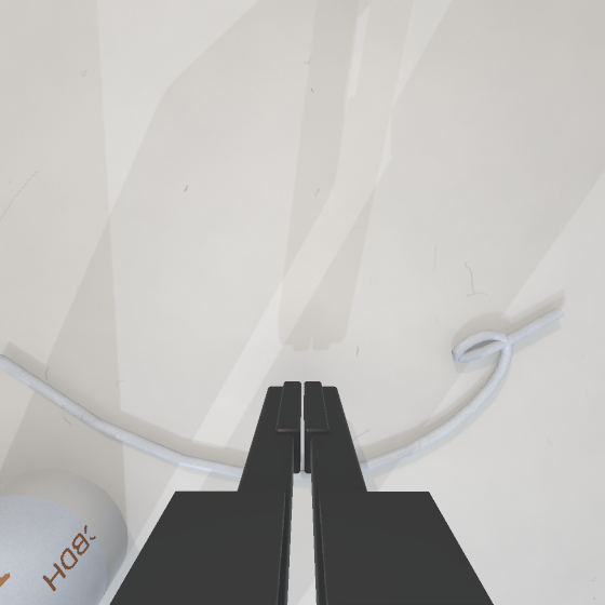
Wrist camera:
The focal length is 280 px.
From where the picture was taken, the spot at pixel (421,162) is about 0.117 meters away.
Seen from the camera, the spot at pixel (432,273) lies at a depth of 0.122 meters.
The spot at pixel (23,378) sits 0.121 meters from the camera.
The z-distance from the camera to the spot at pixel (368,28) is 0.111 meters.
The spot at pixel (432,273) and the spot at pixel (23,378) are 0.183 meters apart.
